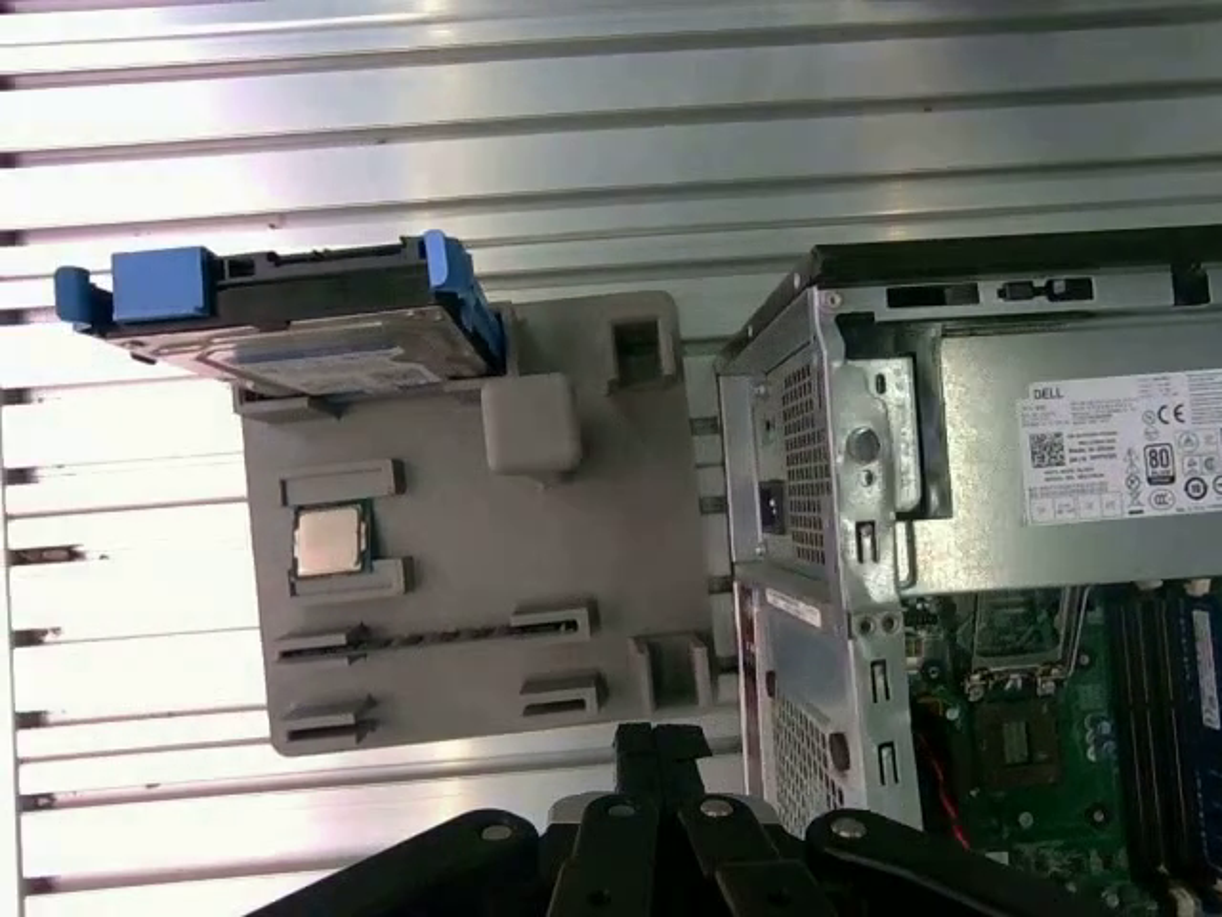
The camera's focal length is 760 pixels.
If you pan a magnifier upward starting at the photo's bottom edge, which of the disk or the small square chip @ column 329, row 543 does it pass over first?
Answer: The small square chip
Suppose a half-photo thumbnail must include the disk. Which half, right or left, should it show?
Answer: Left
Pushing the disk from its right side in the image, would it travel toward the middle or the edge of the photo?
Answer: The edge
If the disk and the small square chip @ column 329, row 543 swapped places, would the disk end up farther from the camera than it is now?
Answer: Yes
